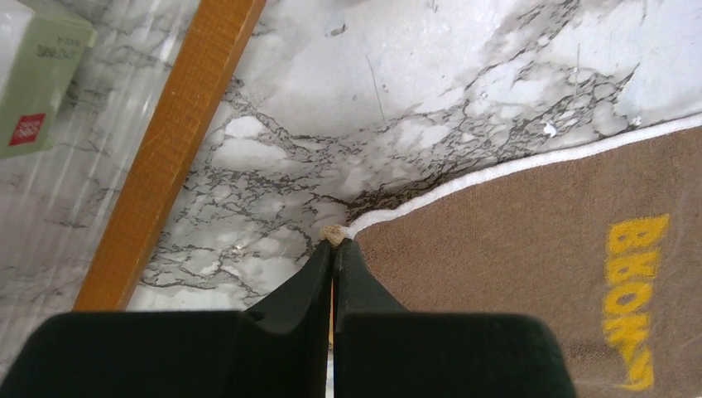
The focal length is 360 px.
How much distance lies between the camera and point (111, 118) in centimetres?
16.0

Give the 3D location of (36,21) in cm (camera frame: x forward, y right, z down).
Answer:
(10.8, -9.6, -5.5)

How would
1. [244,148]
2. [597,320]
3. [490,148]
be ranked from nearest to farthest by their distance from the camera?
1. [244,148]
2. [490,148]
3. [597,320]

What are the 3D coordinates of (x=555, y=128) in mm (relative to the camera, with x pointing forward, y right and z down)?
(199, 112, -42)

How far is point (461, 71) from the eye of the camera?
180 millimetres

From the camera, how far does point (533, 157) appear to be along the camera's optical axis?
7.97 inches

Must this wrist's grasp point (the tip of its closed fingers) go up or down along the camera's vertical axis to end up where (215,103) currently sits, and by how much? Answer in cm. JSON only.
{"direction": "up", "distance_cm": 6.0}

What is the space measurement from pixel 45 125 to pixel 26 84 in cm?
2.6

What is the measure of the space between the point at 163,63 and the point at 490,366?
17.5 centimetres

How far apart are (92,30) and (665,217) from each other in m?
0.317

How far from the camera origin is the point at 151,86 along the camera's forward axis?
0.158 metres

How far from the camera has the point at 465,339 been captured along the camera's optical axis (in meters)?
0.032

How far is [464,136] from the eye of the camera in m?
0.192

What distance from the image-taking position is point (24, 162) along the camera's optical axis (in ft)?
0.526

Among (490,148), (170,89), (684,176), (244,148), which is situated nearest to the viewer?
(170,89)

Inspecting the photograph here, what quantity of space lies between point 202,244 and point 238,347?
6.67 inches

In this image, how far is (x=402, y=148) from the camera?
18.8 centimetres

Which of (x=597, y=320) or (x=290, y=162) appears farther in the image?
(x=597, y=320)

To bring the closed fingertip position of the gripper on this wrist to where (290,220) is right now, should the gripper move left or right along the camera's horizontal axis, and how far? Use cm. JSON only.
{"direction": "left", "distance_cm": 2.7}

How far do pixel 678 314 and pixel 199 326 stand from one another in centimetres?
33.3

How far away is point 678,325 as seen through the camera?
0.254m

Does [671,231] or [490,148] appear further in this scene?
[671,231]

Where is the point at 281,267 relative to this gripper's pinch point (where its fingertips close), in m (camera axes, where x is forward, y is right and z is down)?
(0.050, -0.033, 0.017)

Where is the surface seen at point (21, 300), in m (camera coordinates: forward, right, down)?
(0.181, -0.169, 0.049)

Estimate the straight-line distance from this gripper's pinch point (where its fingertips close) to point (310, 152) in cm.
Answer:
5.7

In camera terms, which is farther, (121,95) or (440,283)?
(440,283)

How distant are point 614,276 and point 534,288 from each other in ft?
0.188
